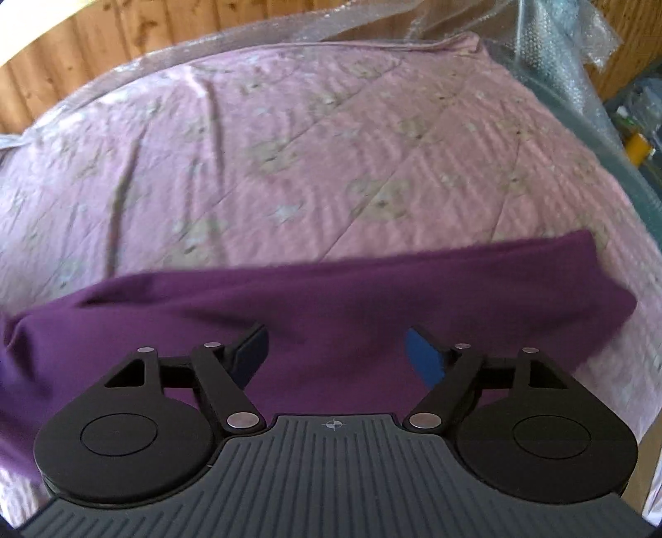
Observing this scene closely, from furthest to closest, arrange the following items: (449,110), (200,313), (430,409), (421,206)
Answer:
(449,110) > (421,206) > (200,313) > (430,409)

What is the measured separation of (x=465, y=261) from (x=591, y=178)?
298mm

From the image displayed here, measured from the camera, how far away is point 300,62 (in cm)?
41.3

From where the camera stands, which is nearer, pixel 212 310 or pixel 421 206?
pixel 212 310

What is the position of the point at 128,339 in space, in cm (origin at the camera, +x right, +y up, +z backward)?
(-13.9, -4.6, -17.3)

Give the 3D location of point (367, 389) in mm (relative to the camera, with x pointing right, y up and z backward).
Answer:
(19, -73, -184)

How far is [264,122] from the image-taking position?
1.069 ft

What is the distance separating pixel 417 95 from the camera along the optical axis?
379mm

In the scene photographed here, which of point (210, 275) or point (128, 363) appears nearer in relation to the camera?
point (128, 363)

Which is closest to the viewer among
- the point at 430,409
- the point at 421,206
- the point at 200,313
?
the point at 430,409

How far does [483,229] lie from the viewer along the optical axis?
25.9 centimetres

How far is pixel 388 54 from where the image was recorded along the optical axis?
455mm

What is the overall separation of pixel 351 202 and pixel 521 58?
0.632 meters

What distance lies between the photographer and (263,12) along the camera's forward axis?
40.0cm

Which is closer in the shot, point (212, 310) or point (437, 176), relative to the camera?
point (212, 310)

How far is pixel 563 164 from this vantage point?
12.78 inches

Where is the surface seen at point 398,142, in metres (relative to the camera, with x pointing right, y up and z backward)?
(0.066, 0.137, -0.315)

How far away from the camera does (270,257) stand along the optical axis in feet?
0.779

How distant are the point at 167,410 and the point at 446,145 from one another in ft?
1.150

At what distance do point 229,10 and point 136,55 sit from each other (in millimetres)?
181

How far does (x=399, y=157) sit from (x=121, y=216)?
0.288 m

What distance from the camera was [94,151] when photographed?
0.309 metres

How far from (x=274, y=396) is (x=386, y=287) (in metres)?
0.103
